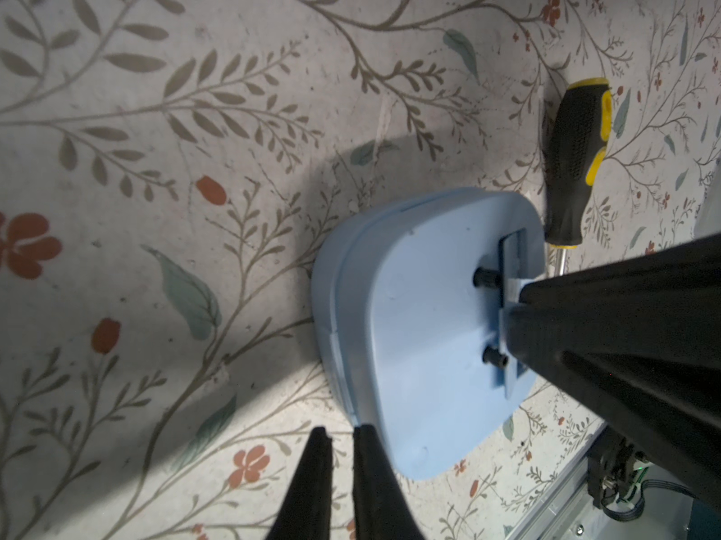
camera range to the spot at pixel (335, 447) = 5.1 in
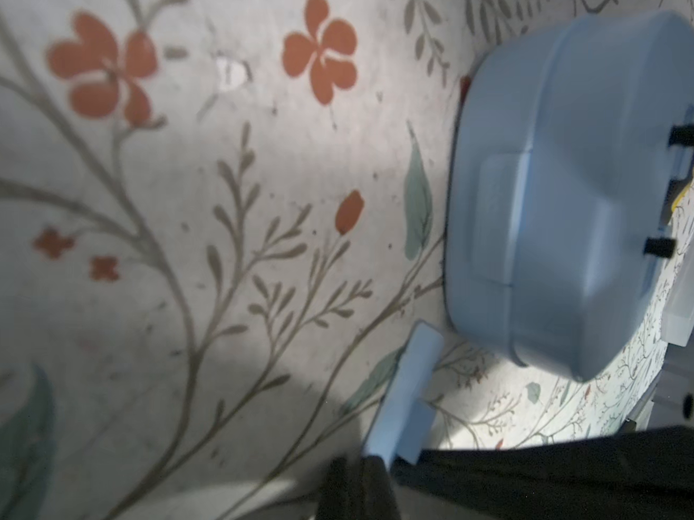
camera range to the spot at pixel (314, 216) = 2.9 in
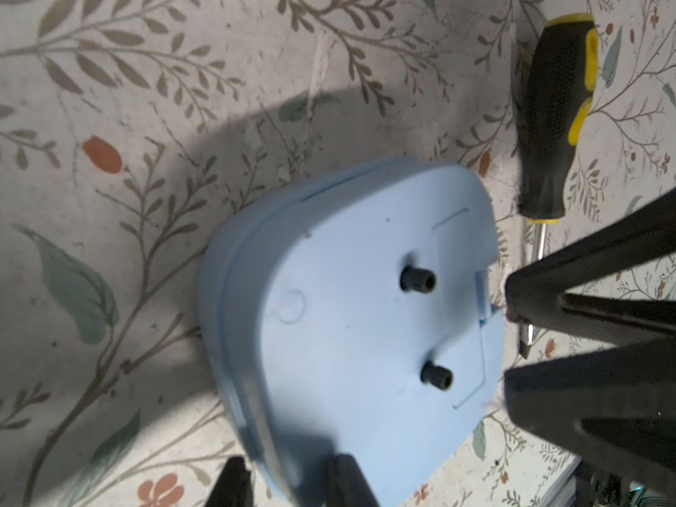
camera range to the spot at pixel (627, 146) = 10.9 in
